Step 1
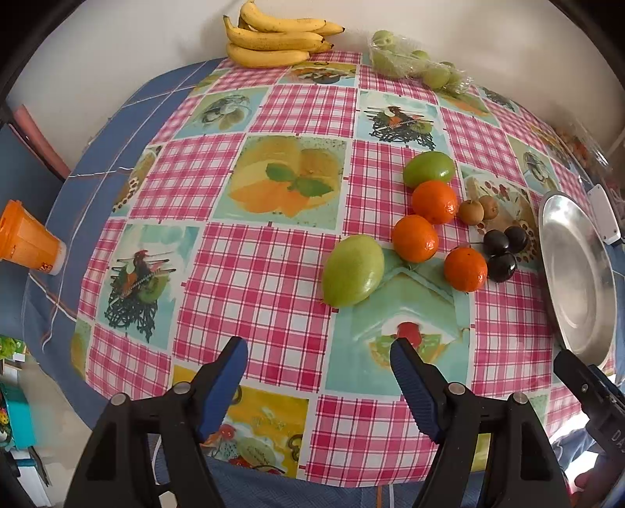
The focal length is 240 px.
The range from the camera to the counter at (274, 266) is 18.9 cm.
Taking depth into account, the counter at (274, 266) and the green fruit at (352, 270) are 6.8 cm apart.
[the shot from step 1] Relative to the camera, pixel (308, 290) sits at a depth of 18.2 cm.
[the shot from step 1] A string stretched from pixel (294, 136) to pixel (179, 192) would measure 14.1 cm.
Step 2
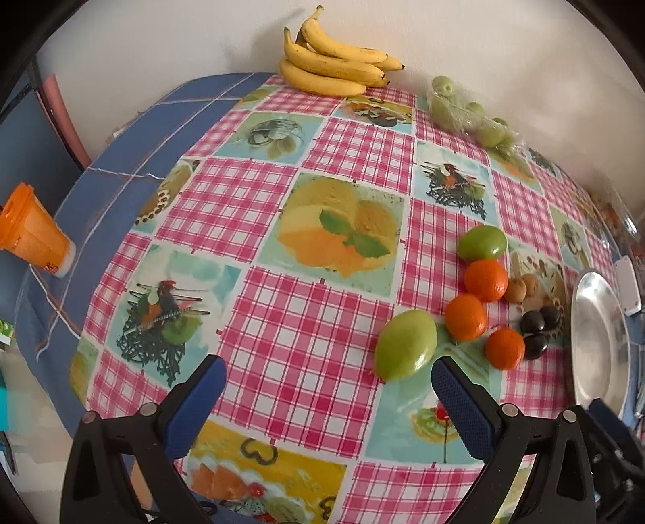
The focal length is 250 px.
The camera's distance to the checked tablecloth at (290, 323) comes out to 18.5 cm.
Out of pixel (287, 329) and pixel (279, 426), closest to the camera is pixel (279, 426).
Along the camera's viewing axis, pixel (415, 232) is 22.5 cm out.
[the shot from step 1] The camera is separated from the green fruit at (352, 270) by 15.3 cm.
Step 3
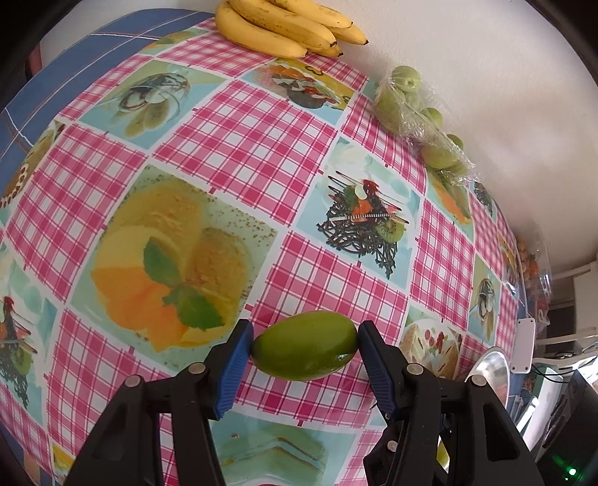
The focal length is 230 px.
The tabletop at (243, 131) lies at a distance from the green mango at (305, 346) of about 17.1 cm.
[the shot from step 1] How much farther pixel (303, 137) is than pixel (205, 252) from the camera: 4.0 cm.
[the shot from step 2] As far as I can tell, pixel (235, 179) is 24.3 cm from the camera.
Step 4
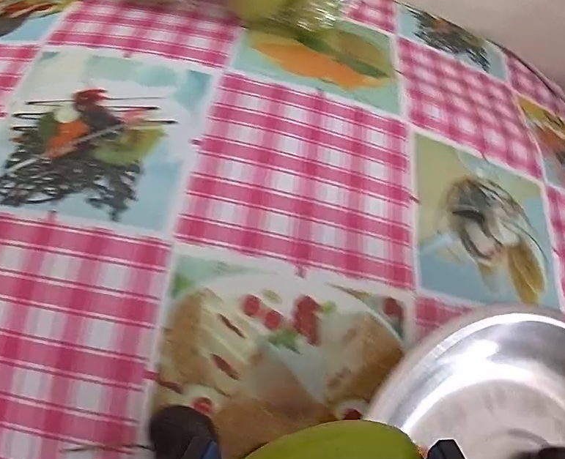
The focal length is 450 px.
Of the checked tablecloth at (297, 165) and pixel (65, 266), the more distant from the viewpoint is the checked tablecloth at (297, 165).
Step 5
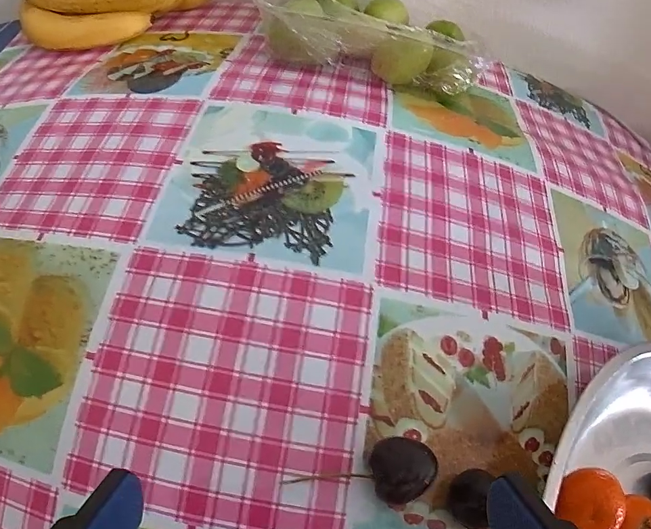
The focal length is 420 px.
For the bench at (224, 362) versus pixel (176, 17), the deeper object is pixel (176, 17).
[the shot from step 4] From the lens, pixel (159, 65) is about 26.2 cm away.
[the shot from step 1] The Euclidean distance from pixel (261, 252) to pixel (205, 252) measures 5.3 cm.
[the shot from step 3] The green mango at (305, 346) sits 10.0 cm from the camera.
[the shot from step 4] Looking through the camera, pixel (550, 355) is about 21.2 cm away.
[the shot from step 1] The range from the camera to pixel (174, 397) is 6.5 cm.
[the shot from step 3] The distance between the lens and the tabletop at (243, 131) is 16.6 cm.
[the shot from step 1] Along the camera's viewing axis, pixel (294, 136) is 23.5 cm out.
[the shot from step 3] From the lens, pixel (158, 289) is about 12.2 cm away.
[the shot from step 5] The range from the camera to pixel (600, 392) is 16.2 cm.
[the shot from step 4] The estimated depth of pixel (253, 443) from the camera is 16.9 cm.
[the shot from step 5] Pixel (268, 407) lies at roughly 16.8 cm from the camera.
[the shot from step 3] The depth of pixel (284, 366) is 10.1 cm.
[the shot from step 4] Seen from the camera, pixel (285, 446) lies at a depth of 9.6 cm.
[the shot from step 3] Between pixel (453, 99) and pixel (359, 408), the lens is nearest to pixel (359, 408).
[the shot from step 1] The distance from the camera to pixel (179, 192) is 21.8 cm.
